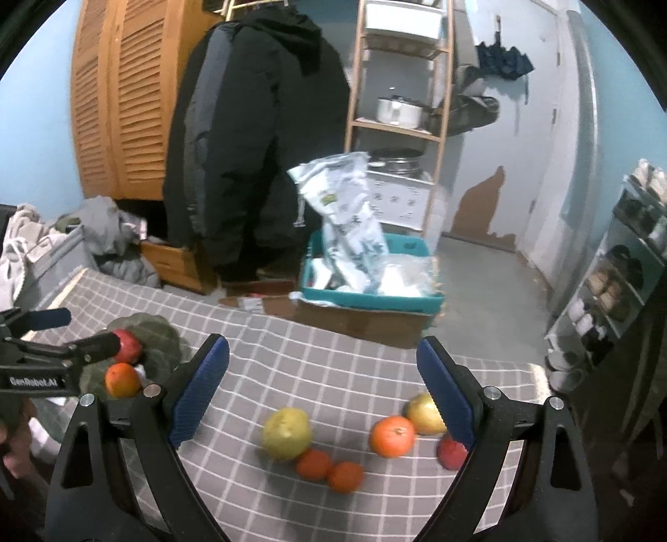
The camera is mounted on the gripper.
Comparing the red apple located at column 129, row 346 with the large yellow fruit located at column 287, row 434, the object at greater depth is the red apple.
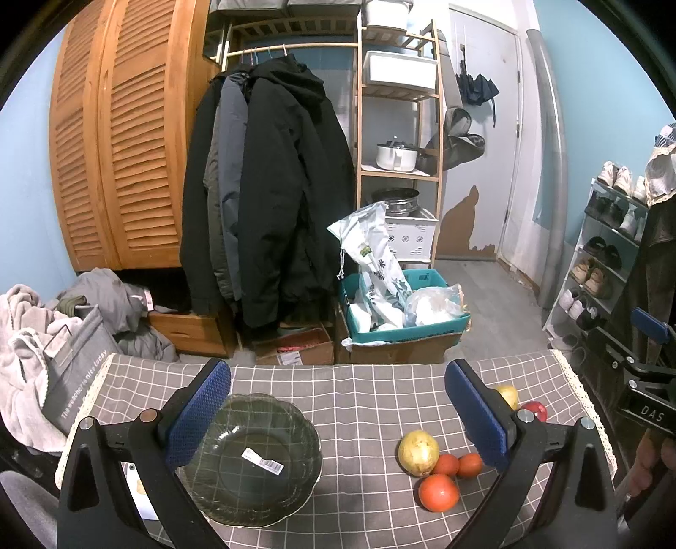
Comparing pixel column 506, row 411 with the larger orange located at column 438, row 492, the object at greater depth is the larger orange located at column 438, row 492.
